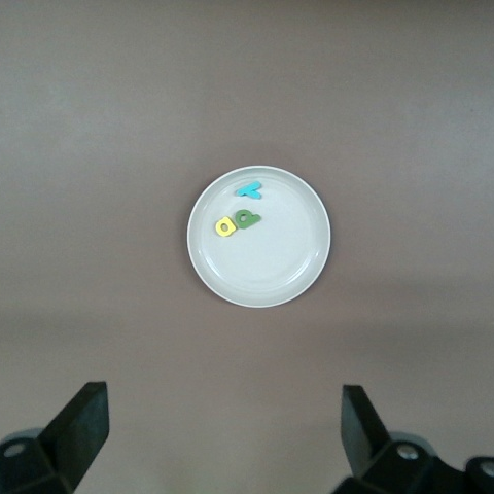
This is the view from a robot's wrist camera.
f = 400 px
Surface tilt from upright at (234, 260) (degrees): 88
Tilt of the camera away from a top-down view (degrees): 9
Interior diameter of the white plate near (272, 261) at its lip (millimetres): 184
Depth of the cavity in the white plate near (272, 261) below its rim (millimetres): 19
